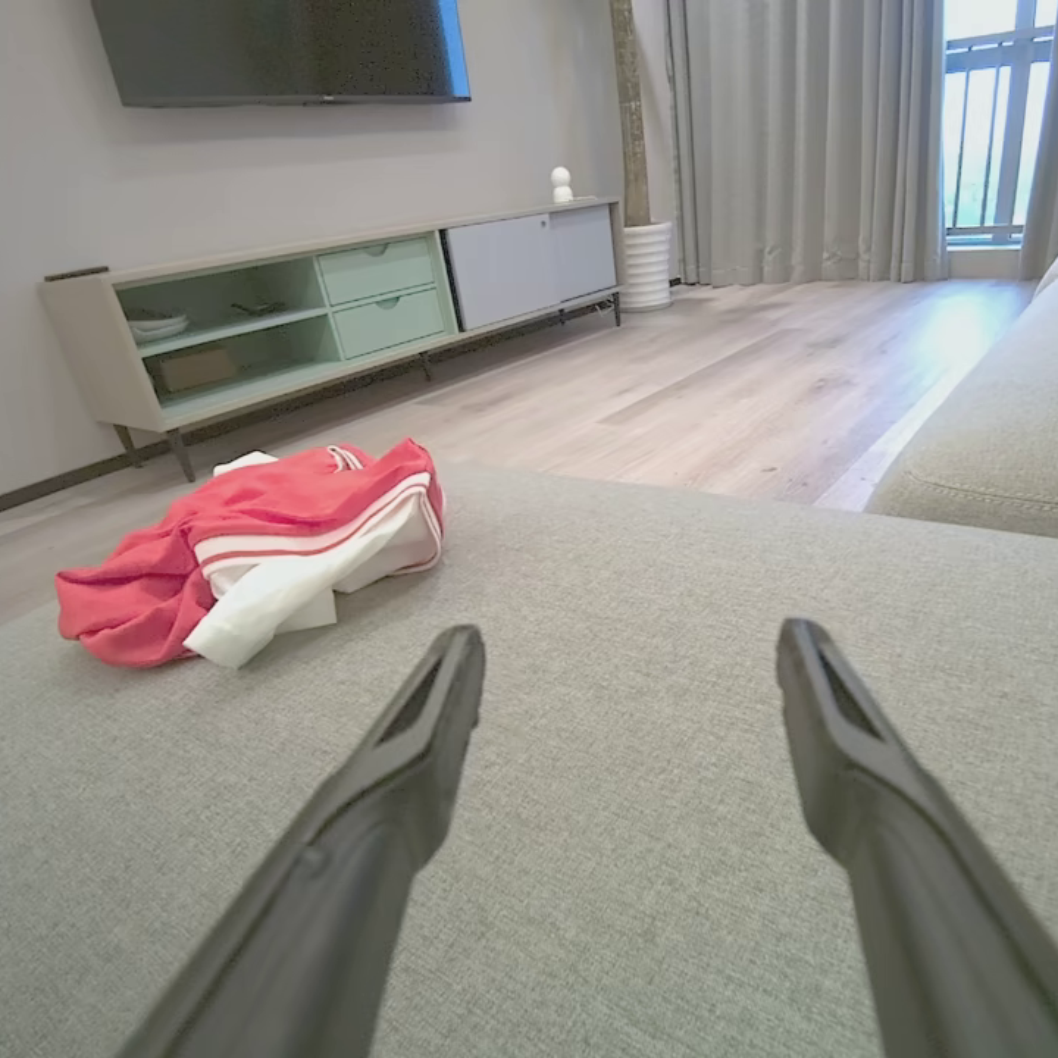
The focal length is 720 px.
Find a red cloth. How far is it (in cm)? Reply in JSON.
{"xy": [138, 600], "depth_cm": 37.2}
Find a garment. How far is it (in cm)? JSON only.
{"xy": [307, 523], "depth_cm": 40.2}
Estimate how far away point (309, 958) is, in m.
0.062
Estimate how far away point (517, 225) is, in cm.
252.1
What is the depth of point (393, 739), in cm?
8.5
